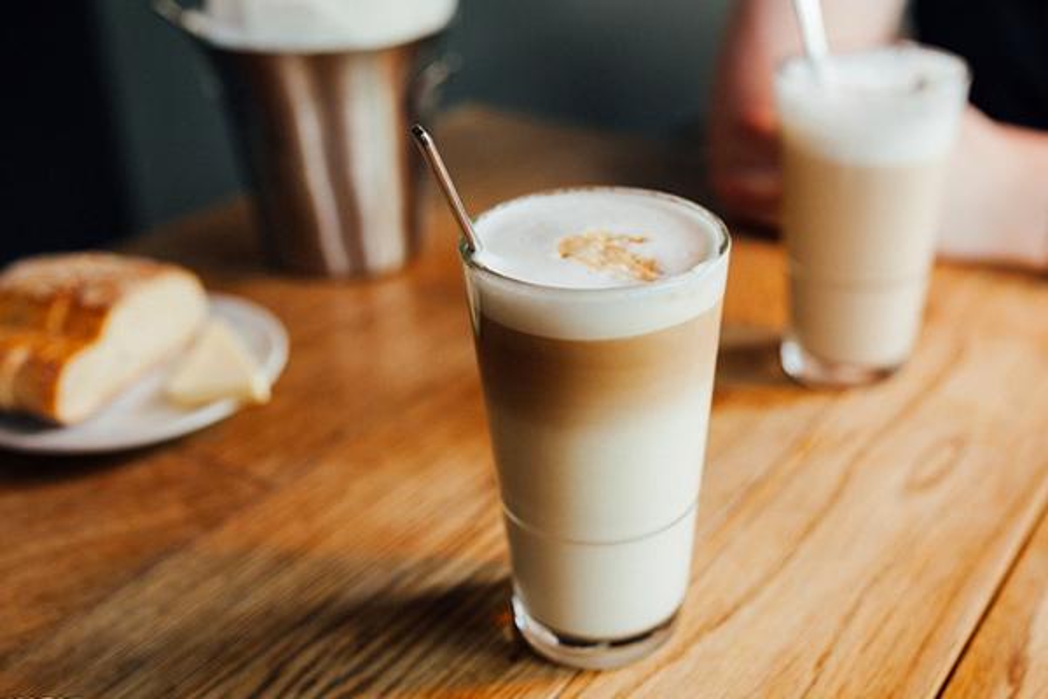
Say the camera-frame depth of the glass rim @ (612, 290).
50.3 cm
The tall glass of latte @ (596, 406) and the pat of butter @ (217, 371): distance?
27.2 cm
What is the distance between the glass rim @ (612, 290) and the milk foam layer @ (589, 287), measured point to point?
1.2 cm
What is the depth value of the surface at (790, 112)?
71.9 cm
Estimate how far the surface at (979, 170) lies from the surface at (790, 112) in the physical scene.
21.3 cm
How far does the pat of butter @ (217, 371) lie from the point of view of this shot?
74.4 cm
